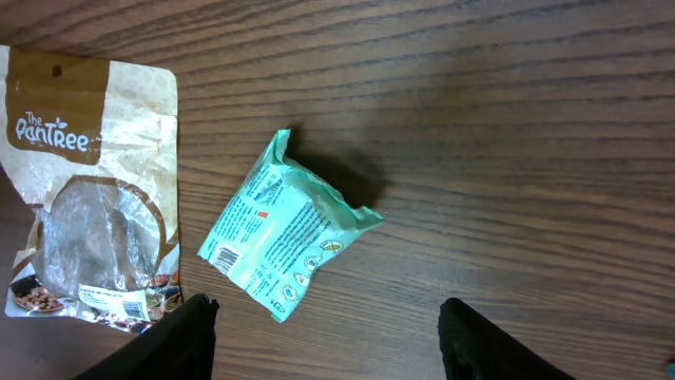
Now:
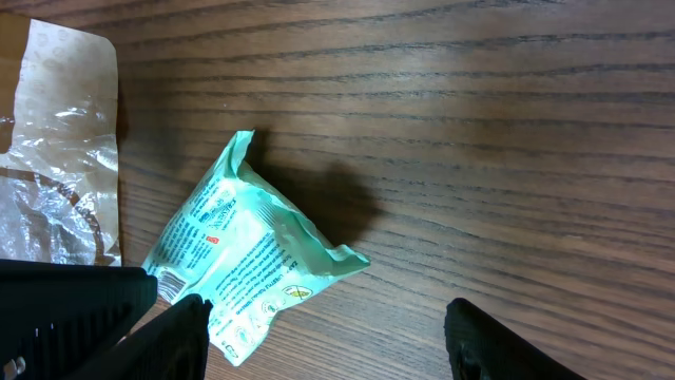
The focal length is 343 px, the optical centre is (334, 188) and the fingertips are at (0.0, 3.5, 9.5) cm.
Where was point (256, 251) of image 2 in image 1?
[298, 218]
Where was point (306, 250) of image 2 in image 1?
[336, 212]
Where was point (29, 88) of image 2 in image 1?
[111, 113]
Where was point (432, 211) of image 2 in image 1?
[427, 177]
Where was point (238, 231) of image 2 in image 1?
[284, 204]
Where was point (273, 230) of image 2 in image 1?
[311, 199]
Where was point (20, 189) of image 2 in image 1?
[105, 192]
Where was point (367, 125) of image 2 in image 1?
[373, 117]
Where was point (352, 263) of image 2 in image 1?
[371, 220]
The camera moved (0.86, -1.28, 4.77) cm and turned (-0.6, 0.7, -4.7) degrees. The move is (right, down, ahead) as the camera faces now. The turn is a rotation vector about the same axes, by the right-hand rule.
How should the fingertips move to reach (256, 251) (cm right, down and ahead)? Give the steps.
Same point in image 1: (298, 218)
Lens distortion: small
With the camera's turn undone = (298, 218) rotated by (0.6, -0.7, 4.7) degrees = (292, 211)
Disparity in y = 211 - 251 = -40 px
Pixels from centre = 211 - 188 = 23 px
Depth = (focal length * move down - pixels from centre * move ahead) / disparity = (343 * (-1.28) - 23 * 4.77) / (-40) = (-439.04 - 109.71) / (-40) = -548.75 / (-40) = 13.7 cm
Right of the camera = (x - centre x) * depth / focal length = (256 - 334) * 13.7 / 343 = -3.1 cm
Down from the camera = (y - centre y) * depth / focal length = (251 - 188) * 13.7 / 343 = 2.5 cm
Offset = (right, down, depth) - fingertips = (-3.1, 2.5, 13.7) - (0.0, 3.5, 9.5) = (-3.1, -1.0, 4.2) cm
Would the fingertips close on that exact spot? no
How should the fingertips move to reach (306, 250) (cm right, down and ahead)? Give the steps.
Same point in image 1: (336, 212)
Lens distortion: small
With the camera's turn undone = (336, 212) rotated by (0.6, -0.7, 4.7) degrees = (330, 208)
Disparity in y = 208 - 250 = -42 px
Pixels from centre = 208 - 188 = 20 px
Depth = (focal length * move down - pixels from centre * move ahead) / disparity = (343 * (-1.28) - 20 * 4.77) / (-42) = (-439.04 - 95.4) / (-42) = -534.44 / (-42) = 12.7 cm
Right of the camera = (x - centre x) * depth / focal length = (306 - 334) * 12.7 / 343 = -1.0 cm
Down from the camera = (y - centre y) * depth / focal length = (250 - 188) * 12.7 / 343 = 2.3 cm
Offset = (right, down, depth) - fingertips = (-1.0, 2.3, 12.7) - (0.0, 3.5, 9.5) = (-1.0, -1.2, 3.2) cm
Would the fingertips close on that exact spot? no
